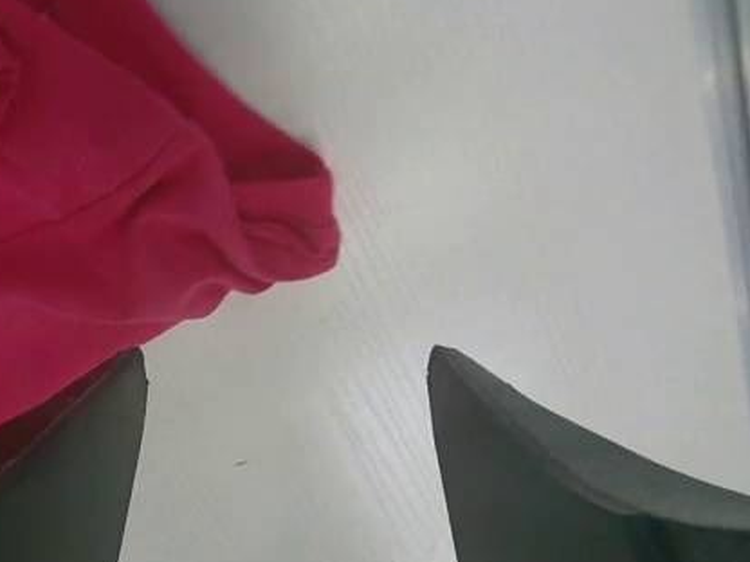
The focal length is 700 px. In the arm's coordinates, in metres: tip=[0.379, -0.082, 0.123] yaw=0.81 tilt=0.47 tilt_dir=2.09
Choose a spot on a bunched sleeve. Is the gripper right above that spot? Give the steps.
Bunched sleeve: pixel (255, 227)
Spot straight below the gripper: (245, 210)
Error right in the image ~ 0.003 m
Error up in the image ~ -0.006 m
Image right, in the arm's axes = (cos(yaw), sin(yaw)) = (cos(0.81), sin(0.81)) = (0.689, 0.724)
Image up, in the arm's axes = (-sin(yaw), cos(yaw)) = (-0.724, 0.689)
Move = error right * image right + error up * image up = 0.003 * (0.689, 0.724) + (-0.006) * (-0.724, 0.689) = (0.006, -0.002) m
Target = tip + move = (0.379, -0.082) + (0.006, -0.002) = (0.385, -0.084) m
Distance to move = sqrt(0.006**2 + (-0.002)**2) = 0.006 m
Lined up (within 0.02 m)? 0.006 < 0.02, so yes
